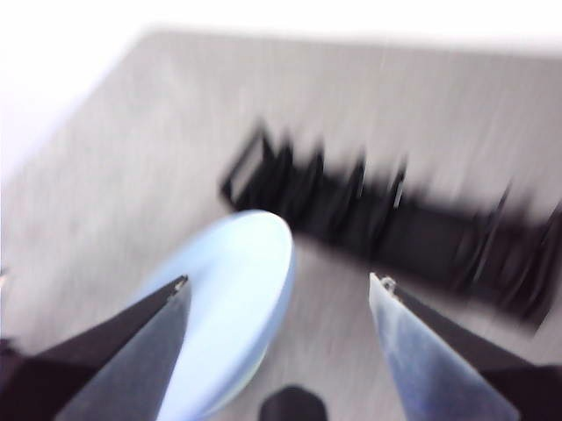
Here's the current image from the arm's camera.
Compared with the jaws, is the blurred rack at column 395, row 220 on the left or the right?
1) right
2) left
1
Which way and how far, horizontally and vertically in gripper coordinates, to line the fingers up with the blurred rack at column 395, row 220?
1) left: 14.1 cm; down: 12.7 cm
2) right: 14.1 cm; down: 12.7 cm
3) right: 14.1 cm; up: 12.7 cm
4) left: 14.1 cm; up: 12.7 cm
2
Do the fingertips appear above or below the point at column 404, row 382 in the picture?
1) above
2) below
1
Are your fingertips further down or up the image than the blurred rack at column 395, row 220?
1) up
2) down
2
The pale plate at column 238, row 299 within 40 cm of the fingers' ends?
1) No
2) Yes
2
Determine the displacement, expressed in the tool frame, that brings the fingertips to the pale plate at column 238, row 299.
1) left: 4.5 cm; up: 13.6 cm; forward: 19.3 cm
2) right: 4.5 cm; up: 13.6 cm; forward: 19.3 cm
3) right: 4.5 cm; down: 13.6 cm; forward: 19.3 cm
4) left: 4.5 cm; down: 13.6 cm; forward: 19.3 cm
4
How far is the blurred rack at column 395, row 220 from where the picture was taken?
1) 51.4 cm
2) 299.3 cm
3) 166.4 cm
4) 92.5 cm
1
